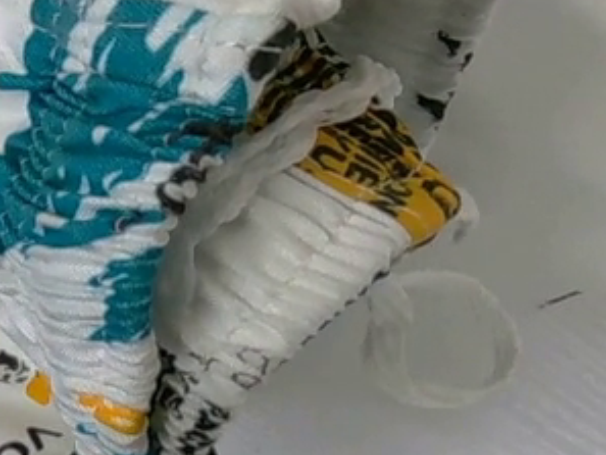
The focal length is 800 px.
How far is pixel 160,135 from me, looking through this camera? Tell me briefly.

I'd estimate 8.1 cm.

In terms of distance to the camera, which is greater: pixel 492,433 or the gathered elastic waistband seen at 129,127? Tell me briefly.

I think pixel 492,433.

Give me the depth of pixel 113,288. Tell me briefly.

Pixel 113,288 sits about 8.4 cm away.

What distance is there between pixel 474,103 and the gathered elastic waistband seen at 129,127? Tell me briefly.

Best guess: 14.0 cm.

Estimate the camera's range to pixel 394,439. Tell me briefly.

I'd estimate 22.4 cm.

